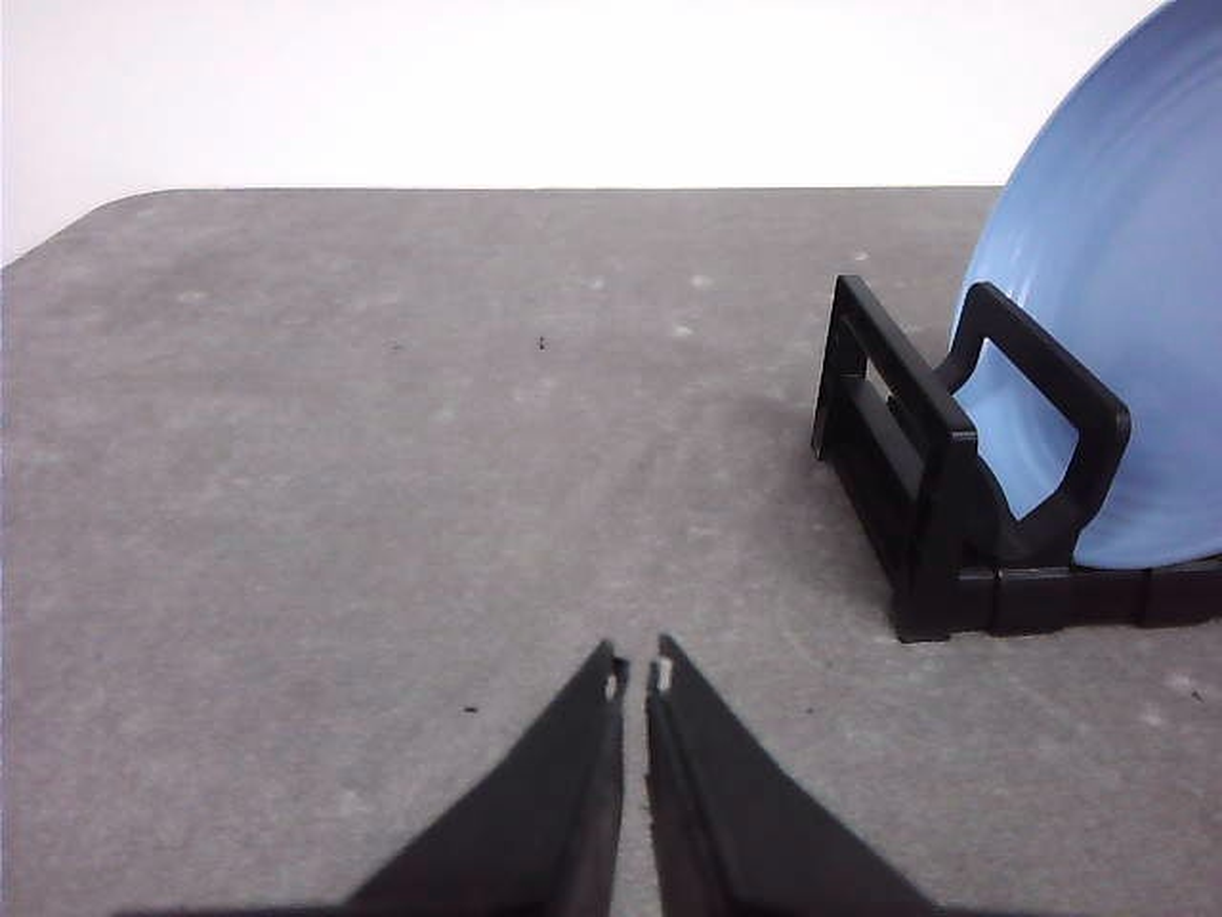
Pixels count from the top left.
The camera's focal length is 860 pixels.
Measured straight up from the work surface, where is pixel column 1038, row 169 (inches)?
4.2 inches
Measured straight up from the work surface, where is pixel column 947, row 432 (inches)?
2.9 inches
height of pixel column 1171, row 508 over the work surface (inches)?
1.6 inches
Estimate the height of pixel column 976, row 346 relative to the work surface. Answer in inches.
2.0 inches
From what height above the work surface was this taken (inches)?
8.0 inches
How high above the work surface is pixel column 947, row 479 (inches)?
2.3 inches
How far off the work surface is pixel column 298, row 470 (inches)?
0.0 inches
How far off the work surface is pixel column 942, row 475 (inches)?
2.4 inches
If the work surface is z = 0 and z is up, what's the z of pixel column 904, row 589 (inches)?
0.7 inches
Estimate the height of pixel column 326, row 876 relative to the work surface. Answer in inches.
0.0 inches
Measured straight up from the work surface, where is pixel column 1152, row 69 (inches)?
5.9 inches
